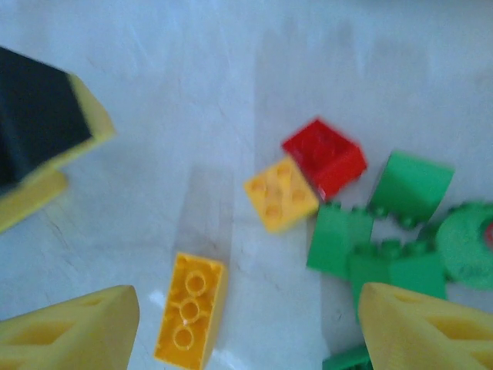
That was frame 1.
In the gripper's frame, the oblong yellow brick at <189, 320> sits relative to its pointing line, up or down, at 79 millimetres down.
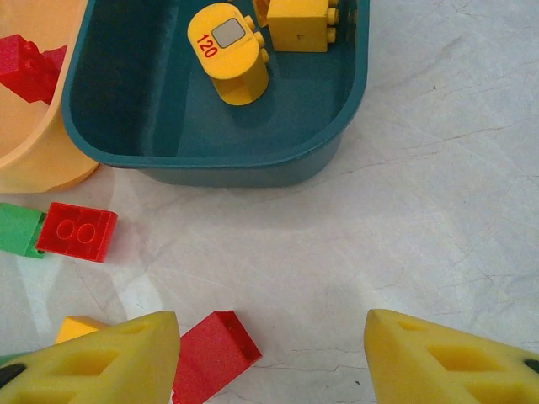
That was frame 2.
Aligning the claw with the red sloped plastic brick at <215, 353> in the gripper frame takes 26 millimetres left and 64 millimetres down.
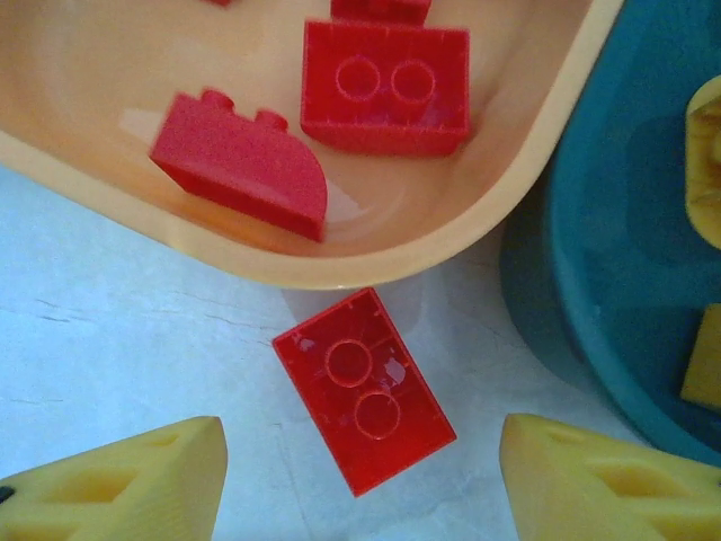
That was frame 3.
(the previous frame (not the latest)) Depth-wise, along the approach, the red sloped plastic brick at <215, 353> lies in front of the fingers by 44 millimetres.
